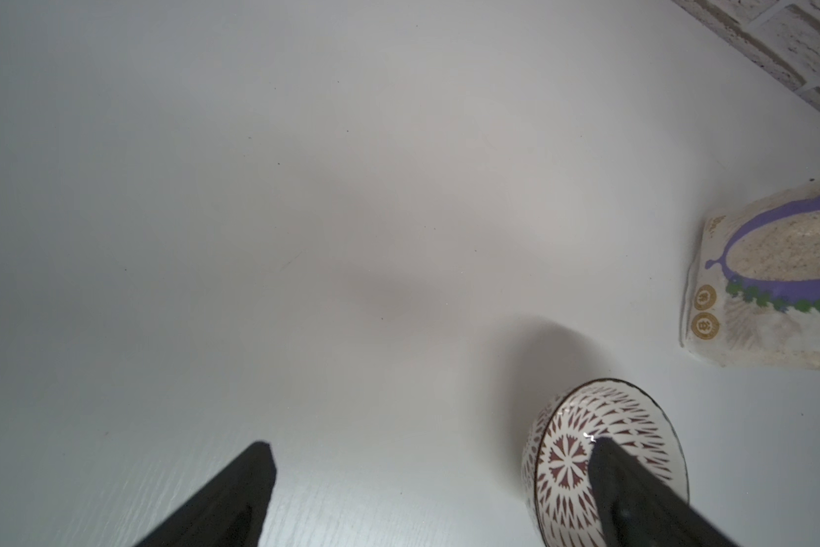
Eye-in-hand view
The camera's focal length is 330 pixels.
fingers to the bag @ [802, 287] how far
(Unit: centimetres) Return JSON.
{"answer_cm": 31.3}

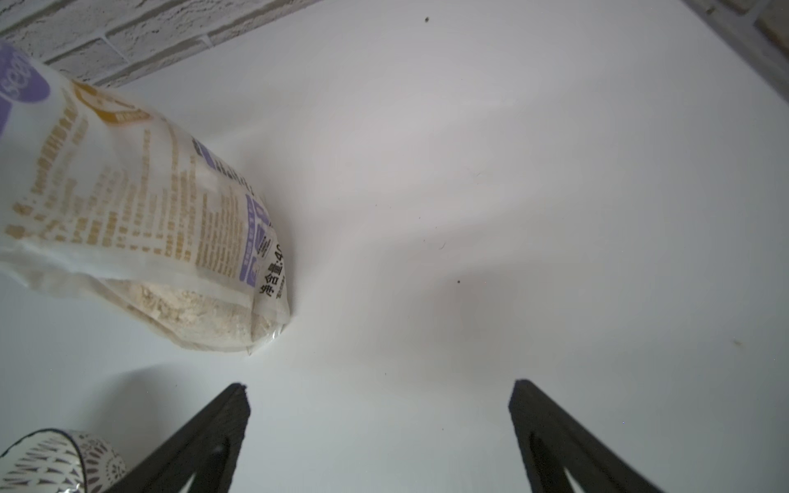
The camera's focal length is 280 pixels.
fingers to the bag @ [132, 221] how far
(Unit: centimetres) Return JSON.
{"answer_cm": 14.6}

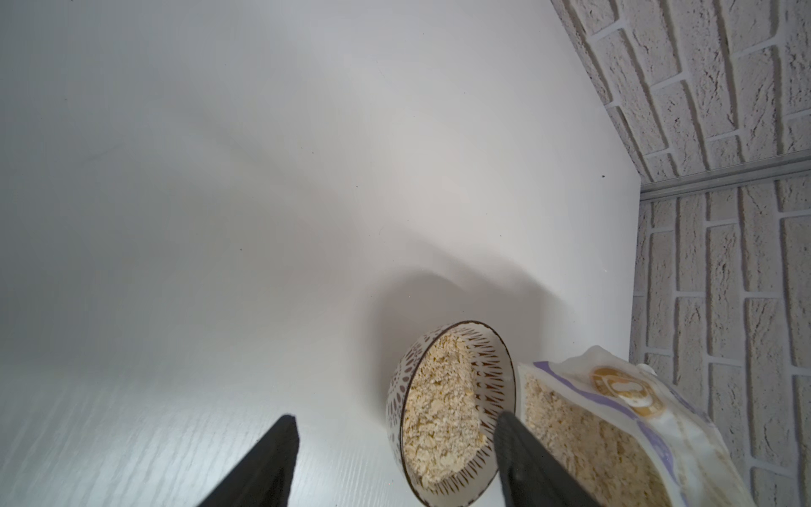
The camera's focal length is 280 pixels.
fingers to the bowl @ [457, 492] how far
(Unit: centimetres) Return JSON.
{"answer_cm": 13.9}

